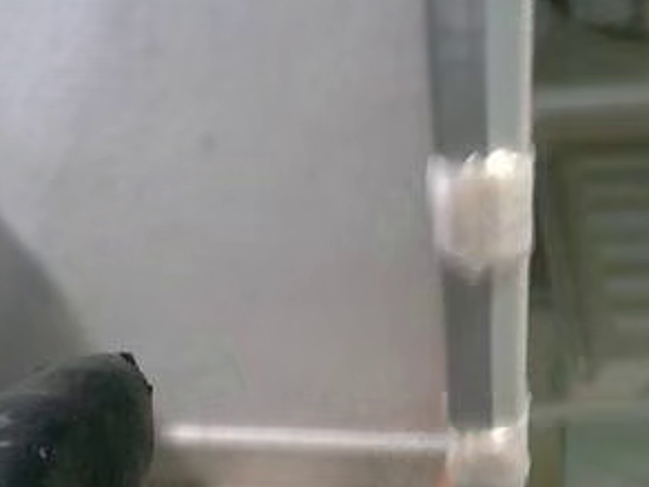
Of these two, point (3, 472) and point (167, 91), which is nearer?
point (3, 472)

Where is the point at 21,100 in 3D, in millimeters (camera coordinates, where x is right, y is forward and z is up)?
(-279, 868, 129)

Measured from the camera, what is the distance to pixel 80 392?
0.277 ft

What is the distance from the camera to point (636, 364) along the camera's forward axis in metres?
0.47

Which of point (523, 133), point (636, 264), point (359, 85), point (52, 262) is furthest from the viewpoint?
point (52, 262)

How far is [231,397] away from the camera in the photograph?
1.00 meters

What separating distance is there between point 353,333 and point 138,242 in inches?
9.21

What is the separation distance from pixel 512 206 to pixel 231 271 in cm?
61.7

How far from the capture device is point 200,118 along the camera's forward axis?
2.768 feet

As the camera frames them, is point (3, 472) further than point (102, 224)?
No

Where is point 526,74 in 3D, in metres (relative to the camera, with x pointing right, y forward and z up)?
(0.067, 0.301, 0.055)

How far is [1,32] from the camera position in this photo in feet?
2.75

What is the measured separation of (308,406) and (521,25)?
0.74m

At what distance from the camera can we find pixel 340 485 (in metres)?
1.03

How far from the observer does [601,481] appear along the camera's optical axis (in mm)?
507

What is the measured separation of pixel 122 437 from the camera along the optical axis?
92mm

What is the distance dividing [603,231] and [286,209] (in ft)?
1.20

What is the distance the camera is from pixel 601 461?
1.630 feet

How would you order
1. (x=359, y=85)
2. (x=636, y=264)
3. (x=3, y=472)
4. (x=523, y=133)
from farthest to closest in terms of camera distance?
(x=359, y=85)
(x=636, y=264)
(x=523, y=133)
(x=3, y=472)

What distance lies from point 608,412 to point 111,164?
56.5 centimetres

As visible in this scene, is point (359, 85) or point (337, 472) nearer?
point (359, 85)

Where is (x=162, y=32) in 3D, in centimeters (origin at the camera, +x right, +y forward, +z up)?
(-13.8, 80.9, 17.9)

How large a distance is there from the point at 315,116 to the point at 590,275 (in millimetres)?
354
